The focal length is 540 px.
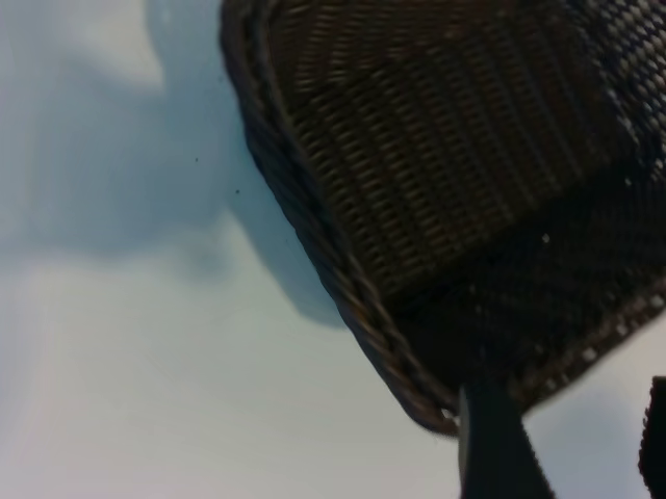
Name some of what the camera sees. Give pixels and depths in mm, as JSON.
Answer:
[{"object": "basket", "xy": [458, 156], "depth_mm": 336}]

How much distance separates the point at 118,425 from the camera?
25.0cm

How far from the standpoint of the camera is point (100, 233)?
0.259 m

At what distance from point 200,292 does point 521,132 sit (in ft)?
0.748

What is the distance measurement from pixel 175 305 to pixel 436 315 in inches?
5.49

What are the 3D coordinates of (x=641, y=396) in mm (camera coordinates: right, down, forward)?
(208, 110, 374)

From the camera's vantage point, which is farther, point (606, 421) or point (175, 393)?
point (606, 421)

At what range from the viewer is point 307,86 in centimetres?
30.2

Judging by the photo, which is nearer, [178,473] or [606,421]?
[178,473]

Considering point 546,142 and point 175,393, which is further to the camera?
point 546,142

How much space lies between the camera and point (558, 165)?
361 mm

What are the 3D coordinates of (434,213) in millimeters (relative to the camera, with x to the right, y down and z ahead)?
(57, -14, 325)

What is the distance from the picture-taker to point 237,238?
0.929ft

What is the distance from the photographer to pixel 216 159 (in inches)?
11.22

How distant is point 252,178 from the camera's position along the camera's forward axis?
0.953 feet

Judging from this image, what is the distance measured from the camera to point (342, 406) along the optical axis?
0.292m

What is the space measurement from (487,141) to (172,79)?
19.3 centimetres

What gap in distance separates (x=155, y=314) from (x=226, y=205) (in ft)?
0.214
